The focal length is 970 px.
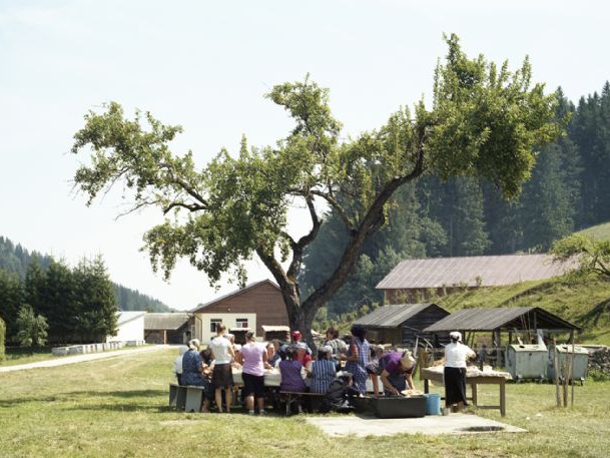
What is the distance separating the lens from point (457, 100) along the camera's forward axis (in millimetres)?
30434

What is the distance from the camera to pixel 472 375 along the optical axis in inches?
797

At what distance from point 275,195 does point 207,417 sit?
1165 cm

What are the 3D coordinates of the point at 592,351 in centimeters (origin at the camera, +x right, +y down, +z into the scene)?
(1142, 485, 3878)

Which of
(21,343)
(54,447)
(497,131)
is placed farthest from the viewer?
(21,343)

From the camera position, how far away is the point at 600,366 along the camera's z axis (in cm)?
3816

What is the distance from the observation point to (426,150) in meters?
30.4

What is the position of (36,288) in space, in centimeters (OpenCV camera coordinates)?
(-2014, 443, 7301)

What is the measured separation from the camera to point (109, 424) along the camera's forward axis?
1834 centimetres

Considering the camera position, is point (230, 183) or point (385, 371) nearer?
point (385, 371)

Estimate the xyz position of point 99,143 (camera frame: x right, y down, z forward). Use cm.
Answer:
(-649, -269, 3079)

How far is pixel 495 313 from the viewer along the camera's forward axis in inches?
1668

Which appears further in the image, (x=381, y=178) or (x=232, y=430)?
(x=381, y=178)

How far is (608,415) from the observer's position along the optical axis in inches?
801

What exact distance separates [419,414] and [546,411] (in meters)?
4.00

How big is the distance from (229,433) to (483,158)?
49.5 ft

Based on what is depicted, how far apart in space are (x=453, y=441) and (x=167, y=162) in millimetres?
18484

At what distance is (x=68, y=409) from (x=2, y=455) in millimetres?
7370

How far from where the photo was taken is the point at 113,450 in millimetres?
14929

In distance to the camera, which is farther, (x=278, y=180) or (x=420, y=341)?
(x=420, y=341)

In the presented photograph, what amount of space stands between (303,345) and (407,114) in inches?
487

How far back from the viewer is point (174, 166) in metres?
31.8

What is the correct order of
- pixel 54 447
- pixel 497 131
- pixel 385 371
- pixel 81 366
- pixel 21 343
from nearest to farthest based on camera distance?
pixel 54 447
pixel 385 371
pixel 497 131
pixel 81 366
pixel 21 343
